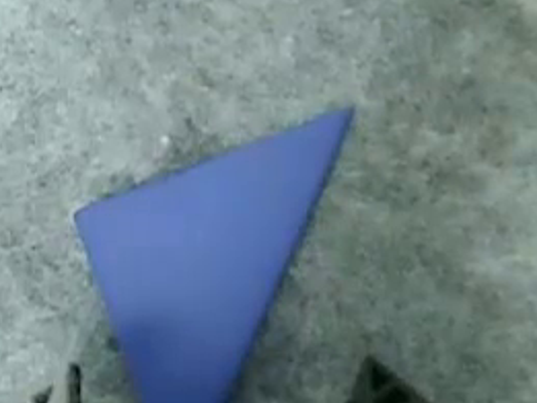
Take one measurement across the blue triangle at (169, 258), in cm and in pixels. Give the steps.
Physical size ≈ 2.9 cm
Endpoints: (74, 216), (273, 305)
Size in the image = √((273 - 74)² + (305 - 216)²) = 218 px
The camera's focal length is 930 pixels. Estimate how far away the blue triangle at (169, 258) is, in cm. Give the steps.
Distance from the camera = focal length × physical size / size in the image = 930 × 2.9 / 218 = 12.4 cm
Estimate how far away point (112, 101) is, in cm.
13.6
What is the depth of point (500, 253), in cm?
13.4
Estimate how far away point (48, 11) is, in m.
0.14
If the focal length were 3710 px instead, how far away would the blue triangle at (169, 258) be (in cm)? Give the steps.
Distance from the camera = focal length × physical size / size in the image = 3710 × 2.9 / 218 = 49.4 cm
